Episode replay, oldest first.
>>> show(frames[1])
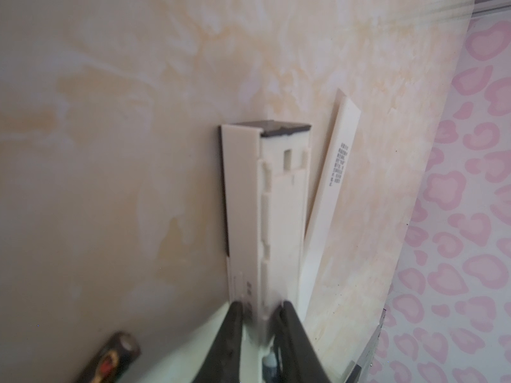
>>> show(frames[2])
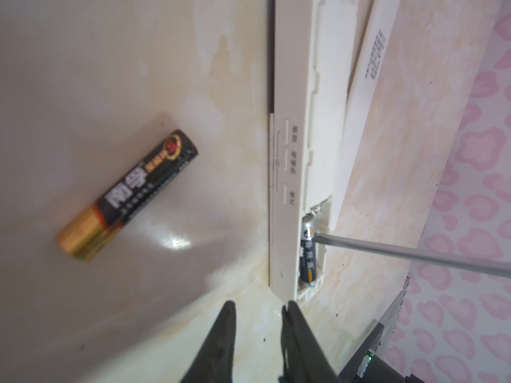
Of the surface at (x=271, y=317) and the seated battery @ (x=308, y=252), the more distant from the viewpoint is the surface at (x=271, y=317).
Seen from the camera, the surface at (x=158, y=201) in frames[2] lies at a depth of three inches.
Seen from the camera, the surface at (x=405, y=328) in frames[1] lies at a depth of twenty-three inches.
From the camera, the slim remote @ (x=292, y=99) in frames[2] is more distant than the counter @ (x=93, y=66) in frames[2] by one inch.
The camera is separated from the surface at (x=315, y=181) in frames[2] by four inches.
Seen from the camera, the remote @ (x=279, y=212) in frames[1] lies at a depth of three inches.
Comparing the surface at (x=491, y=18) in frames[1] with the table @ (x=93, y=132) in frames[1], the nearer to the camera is the table @ (x=93, y=132) in frames[1].
